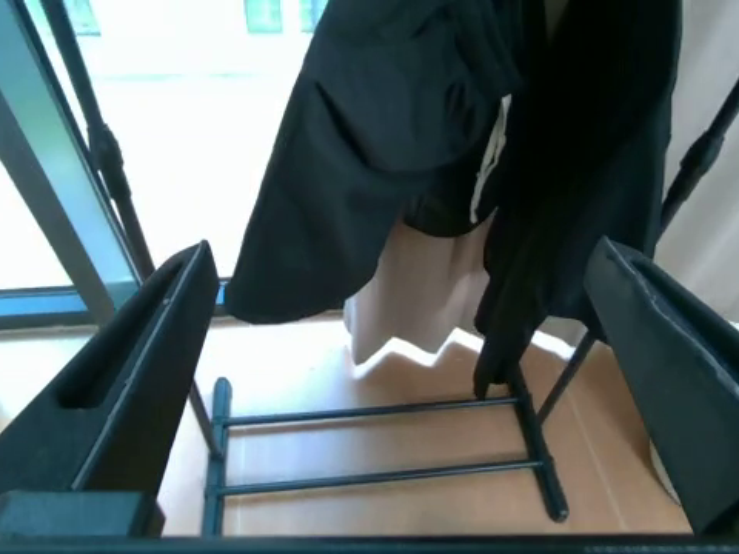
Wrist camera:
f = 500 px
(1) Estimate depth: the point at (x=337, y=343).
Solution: 1422 millimeters
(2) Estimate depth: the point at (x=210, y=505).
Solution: 1071 millimeters
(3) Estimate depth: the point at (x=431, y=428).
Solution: 1235 millimeters
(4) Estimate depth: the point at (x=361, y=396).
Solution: 1303 millimeters
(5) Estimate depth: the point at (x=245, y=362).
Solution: 1371 millimeters
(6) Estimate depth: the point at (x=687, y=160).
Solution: 636 millimeters
